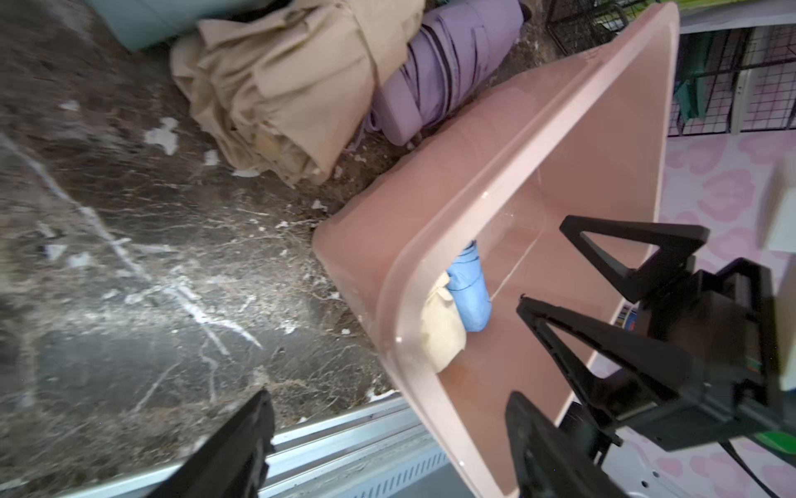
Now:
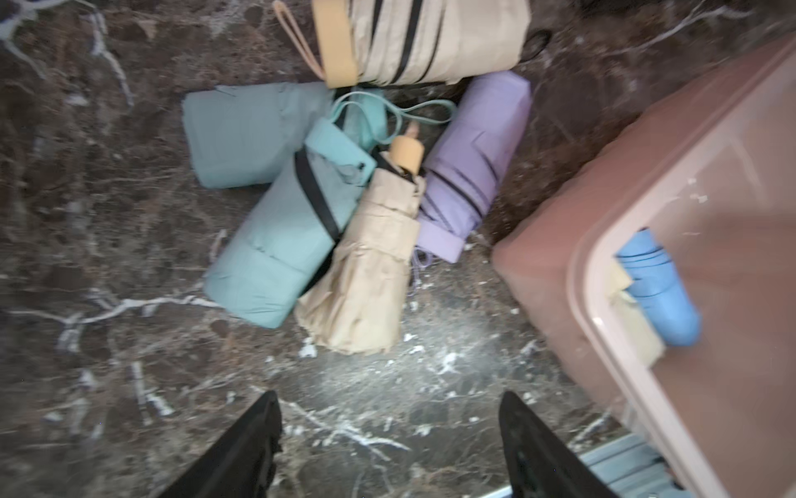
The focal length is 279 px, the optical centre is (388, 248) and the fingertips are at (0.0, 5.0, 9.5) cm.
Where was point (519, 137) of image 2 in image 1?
[503, 56]
